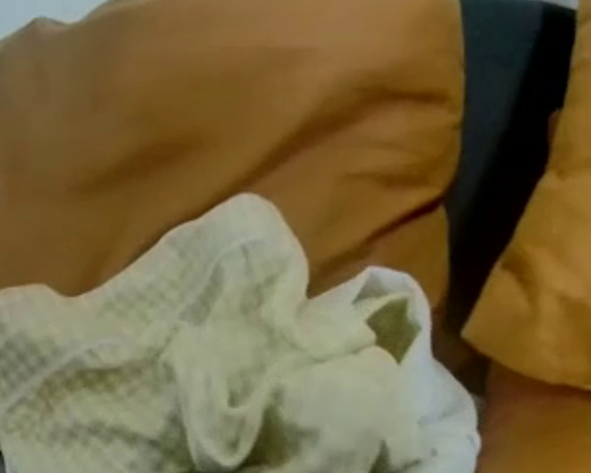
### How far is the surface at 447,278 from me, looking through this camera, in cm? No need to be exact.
About 19 centimeters from the camera.

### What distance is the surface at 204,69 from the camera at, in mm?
Somewhere near 155 millimeters.

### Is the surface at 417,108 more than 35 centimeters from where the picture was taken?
No

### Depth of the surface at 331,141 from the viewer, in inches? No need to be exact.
Its depth is about 6 inches.

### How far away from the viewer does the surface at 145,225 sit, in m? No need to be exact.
I'd say 0.15 meters.

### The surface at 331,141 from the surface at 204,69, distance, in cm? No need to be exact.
Looks like 8 centimeters.

